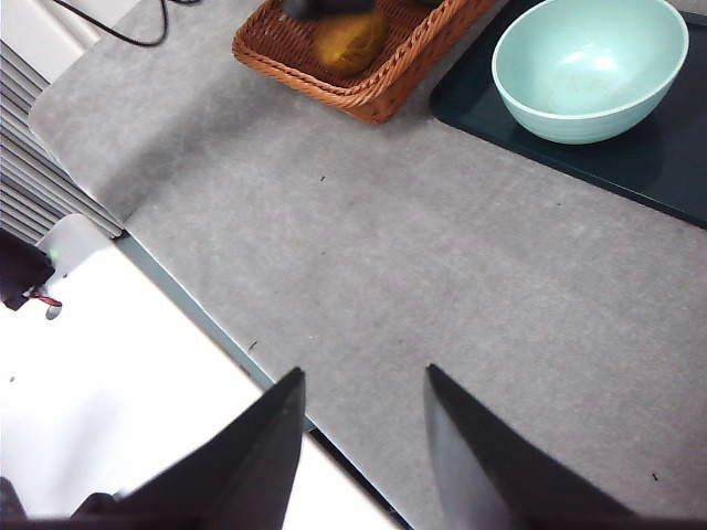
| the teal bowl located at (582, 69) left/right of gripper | Right. |
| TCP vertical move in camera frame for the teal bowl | Up. |
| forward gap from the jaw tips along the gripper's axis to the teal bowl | 308 millimetres. |
